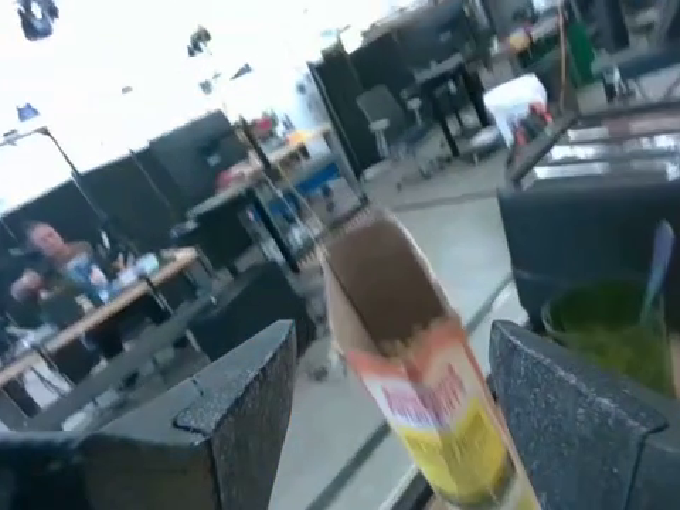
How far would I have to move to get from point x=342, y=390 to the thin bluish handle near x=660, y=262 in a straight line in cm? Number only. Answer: 210
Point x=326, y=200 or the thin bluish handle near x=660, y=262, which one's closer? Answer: thin bluish handle near x=660, y=262
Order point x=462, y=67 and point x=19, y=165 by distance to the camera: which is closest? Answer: point x=19, y=165
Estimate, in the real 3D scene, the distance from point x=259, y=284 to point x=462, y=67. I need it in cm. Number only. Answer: 364
